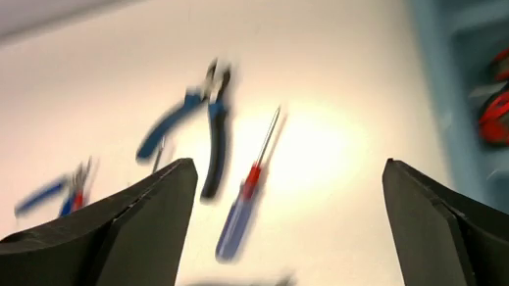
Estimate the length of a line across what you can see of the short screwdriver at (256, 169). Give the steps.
True span ≈ 16.5 cm
Edge pixels: (222, 259), (280, 107)
Span in pixels = √((280 − 222)² + (259 − 107)²) = 163 px
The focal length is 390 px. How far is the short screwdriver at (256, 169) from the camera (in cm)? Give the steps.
Depth = focal length × true span / span in pixels = 390 × 16.5 / 163 = 39.5 cm
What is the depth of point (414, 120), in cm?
36.0
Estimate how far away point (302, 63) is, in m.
0.415
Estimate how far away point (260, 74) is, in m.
0.430
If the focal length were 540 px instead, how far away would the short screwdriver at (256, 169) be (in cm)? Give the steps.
Depth = focal length × true span / span in pixels = 540 × 16.5 / 163 = 54.7 cm
